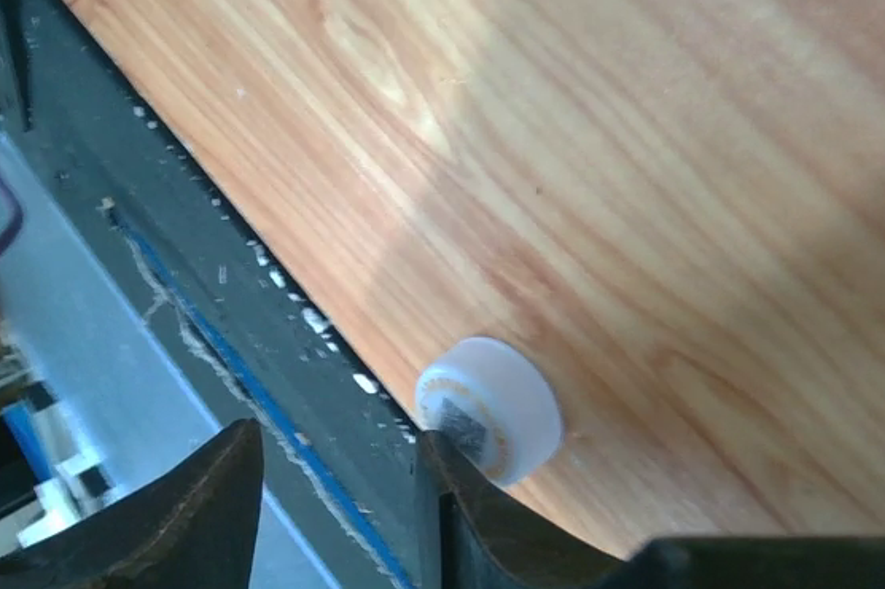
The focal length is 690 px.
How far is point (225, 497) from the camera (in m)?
0.11
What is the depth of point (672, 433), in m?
0.11
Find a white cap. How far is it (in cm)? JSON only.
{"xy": [486, 400], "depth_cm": 13.3}
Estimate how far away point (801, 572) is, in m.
0.03
